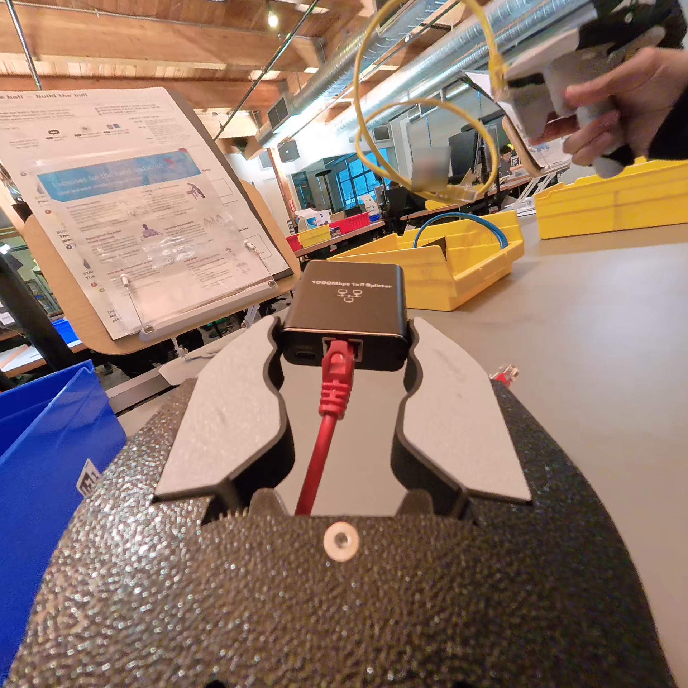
Please estimate how far pixel 39,170 lies from pixel 571,264. In mm, please. Just the number.
821
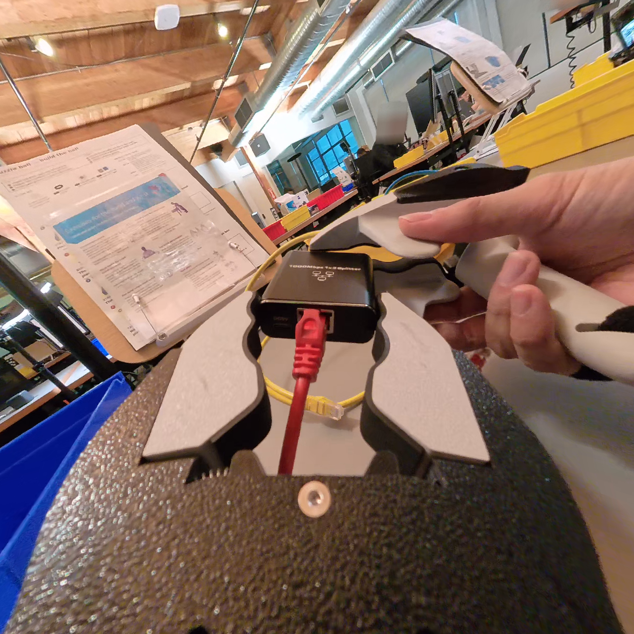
Please estimate how far pixel 396,311 lies from pixel 260,316. In mm, please. Just the number.
59
